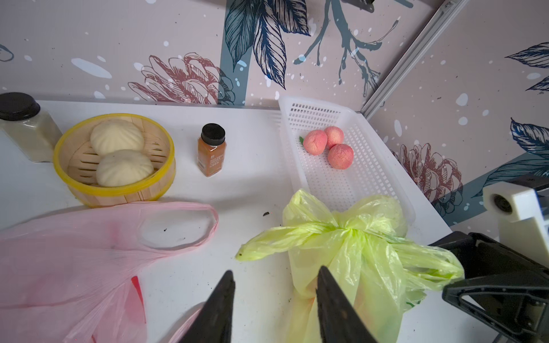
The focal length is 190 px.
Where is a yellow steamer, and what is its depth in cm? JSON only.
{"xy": [118, 194], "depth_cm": 29.0}
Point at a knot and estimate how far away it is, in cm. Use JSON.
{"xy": [345, 229], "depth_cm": 20.0}
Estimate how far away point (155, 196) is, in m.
0.351
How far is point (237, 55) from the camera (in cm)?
52.9
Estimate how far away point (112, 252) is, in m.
0.284
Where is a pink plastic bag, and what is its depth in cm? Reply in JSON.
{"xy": [74, 253], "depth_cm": 26.5}
